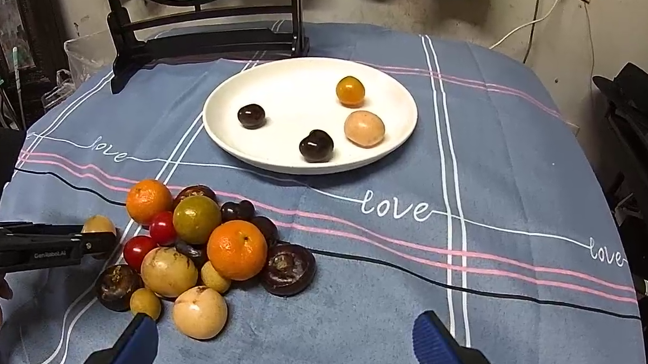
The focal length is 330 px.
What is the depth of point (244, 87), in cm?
43.5
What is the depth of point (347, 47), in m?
0.521
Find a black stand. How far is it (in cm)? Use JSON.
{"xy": [134, 53], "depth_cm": 54.3}
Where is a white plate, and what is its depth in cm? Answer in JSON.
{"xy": [296, 94], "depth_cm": 43.3}
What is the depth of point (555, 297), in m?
0.211
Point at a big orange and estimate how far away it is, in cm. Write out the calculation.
Pixel: (236, 245)
Endpoints: (223, 223), (250, 277)
Apparent size = √((250 - 223)² + (277 - 223)²) = 60 px
Real size ≈ 4.4 cm
Distance = focal length · real size / apparent size = 330 · 4.4 / 60 = 24.2 cm
